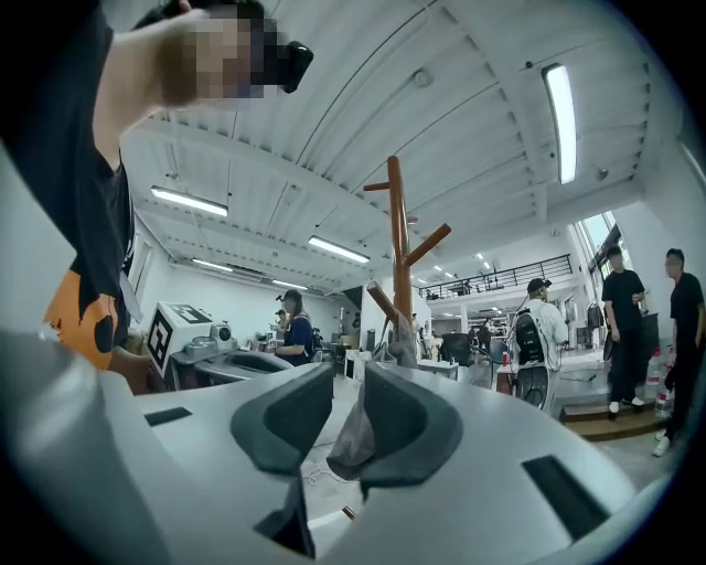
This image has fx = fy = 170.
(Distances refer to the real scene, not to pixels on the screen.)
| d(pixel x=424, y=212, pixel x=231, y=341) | 2.6 m |
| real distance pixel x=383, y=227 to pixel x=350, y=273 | 1.9 m |
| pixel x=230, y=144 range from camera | 1.1 m |
